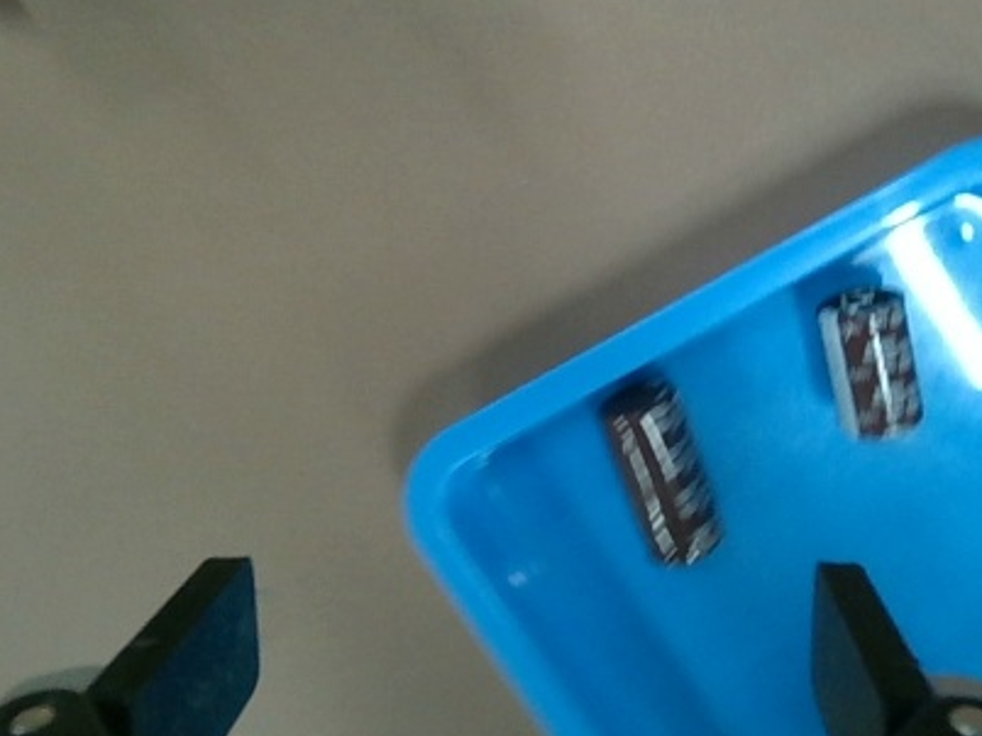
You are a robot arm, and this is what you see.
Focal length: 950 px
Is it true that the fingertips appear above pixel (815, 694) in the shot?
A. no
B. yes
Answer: B
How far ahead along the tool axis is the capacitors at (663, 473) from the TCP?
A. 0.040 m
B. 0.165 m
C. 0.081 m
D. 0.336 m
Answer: B
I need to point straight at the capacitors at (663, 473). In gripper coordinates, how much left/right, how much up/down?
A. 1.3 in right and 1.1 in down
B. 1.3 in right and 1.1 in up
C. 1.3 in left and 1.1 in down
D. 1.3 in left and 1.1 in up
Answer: A
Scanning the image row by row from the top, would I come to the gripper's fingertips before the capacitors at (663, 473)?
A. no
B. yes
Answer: A
